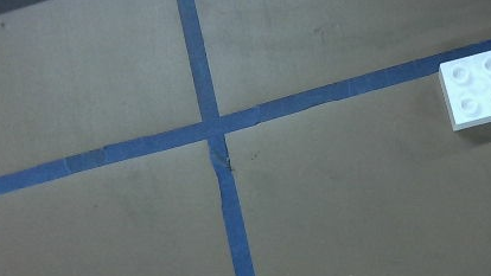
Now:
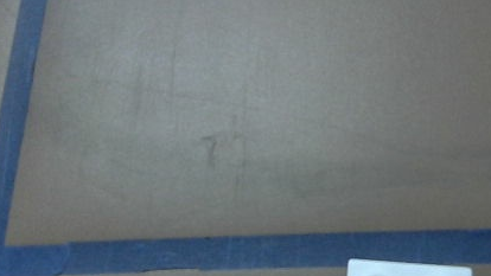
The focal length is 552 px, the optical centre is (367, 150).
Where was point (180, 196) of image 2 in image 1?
[312, 64]
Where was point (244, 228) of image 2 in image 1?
[354, 72]
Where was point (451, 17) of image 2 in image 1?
out of view
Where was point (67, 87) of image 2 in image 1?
[222, 20]
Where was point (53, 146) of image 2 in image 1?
[227, 56]
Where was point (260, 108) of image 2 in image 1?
[342, 5]
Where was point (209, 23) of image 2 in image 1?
out of view
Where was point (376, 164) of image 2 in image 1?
[417, 20]
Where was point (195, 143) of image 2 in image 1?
[310, 34]
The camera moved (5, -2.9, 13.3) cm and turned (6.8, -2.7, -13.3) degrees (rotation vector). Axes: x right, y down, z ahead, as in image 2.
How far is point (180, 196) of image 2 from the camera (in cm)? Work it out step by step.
In image 1: (312, 64)
Lens distortion: small
Corrected for the turn = (312, 64) rotated by (-6.8, 2.7, 13.3) degrees = (352, 123)
Parallax in x = 352 − 180 = 172 px
Pixels from centre = 352 − 367 = -15 px
Depth = (focal length × move right − pixels from centre × move ahead) ÷ parallax = (552 × 5 − (-15) × 13.3) ÷ 172 = (2760 − (-199.5)) ÷ 172 = 2959.5 ÷ 172 = 17.2 cm
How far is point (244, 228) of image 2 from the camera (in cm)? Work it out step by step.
In image 1: (354, 72)
Lens distortion: small
Corrected for the turn = (354, 72) rotated by (-6.8, 2.7, 13.3) degrees = (390, 140)
Parallax in x = 390 − 244 = 146 px
Pixels from centre = 390 − 367 = 23 px
Depth = (focal length × move right − pixels from centre × move ahead) ÷ parallax = (552 × 5 − 23 × 13.3) ÷ 146 = (2760 − 305.9) ÷ 146 = 2454.1 ÷ 146 = 16.8 cm
